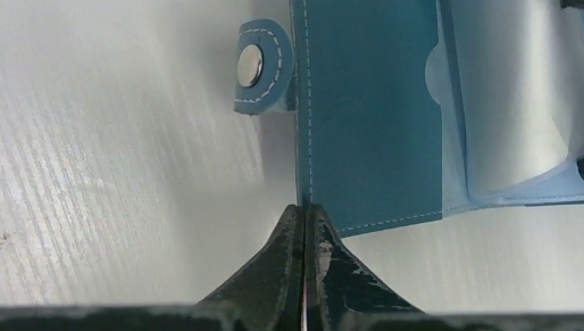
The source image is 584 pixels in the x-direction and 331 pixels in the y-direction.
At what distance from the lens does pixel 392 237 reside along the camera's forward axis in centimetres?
18.6

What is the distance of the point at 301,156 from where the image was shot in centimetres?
14.9

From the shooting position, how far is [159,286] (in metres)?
0.167

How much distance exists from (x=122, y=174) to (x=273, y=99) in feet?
0.187

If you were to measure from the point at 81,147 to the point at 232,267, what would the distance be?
0.208ft

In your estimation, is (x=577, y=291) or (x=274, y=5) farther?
(x=577, y=291)

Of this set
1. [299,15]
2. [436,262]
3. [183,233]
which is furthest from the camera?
[436,262]

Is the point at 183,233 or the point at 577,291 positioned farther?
the point at 577,291

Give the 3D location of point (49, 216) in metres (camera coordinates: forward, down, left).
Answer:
(0.157, 0.016, 0.076)

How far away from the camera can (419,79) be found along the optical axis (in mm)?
165

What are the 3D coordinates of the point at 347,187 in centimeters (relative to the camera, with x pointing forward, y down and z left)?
(15.5, 0.7, -1.7)

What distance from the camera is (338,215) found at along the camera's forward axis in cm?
15.4

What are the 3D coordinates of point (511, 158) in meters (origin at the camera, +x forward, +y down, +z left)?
(0.162, -0.002, -0.074)

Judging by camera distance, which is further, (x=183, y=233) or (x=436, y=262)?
(x=436, y=262)

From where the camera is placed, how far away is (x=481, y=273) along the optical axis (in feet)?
0.645

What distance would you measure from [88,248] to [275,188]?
2.52 inches

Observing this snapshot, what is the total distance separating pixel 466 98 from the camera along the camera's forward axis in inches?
6.74

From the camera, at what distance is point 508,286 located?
0.200 metres

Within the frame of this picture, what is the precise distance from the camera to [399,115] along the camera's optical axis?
0.532ft

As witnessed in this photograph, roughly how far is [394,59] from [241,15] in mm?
54

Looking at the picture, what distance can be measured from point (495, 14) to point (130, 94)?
121 millimetres

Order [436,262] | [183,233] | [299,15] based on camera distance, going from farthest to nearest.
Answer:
[436,262]
[183,233]
[299,15]

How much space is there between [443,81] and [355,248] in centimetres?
6.8
